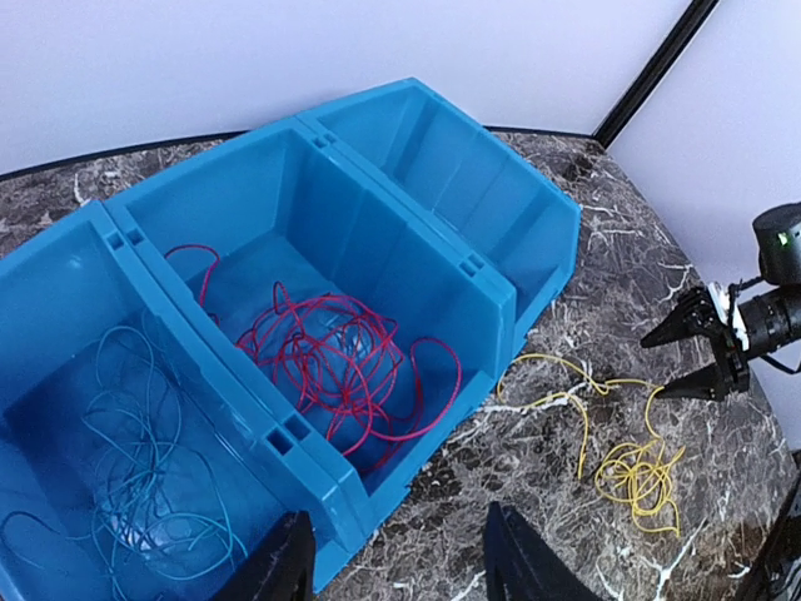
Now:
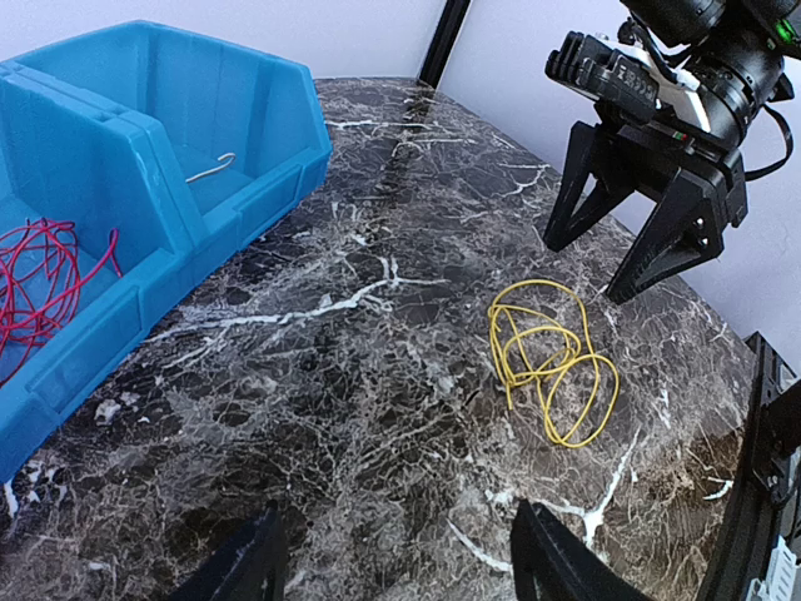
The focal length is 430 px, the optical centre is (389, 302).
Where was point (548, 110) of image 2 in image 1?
[702, 209]
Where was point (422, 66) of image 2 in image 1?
[601, 125]
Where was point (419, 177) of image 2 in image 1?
[607, 276]
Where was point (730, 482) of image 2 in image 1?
[747, 568]
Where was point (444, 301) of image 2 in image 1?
[617, 404]
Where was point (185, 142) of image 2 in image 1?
[436, 207]
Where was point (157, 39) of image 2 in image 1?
[434, 110]
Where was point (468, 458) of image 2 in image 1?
[613, 524]
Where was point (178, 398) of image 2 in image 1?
[458, 468]
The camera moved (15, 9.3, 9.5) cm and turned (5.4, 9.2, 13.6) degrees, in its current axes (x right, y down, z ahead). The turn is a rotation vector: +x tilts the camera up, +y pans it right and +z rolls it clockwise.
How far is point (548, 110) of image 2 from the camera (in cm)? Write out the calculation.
Same point in image 1: (702, 209)
Lens distortion: too large to triangulate
Estimated depth ≈ 62.3 cm
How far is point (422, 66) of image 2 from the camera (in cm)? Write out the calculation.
Same point in image 1: (601, 125)
Lens distortion: too large to triangulate
Estimated depth ≈ 73.4 cm
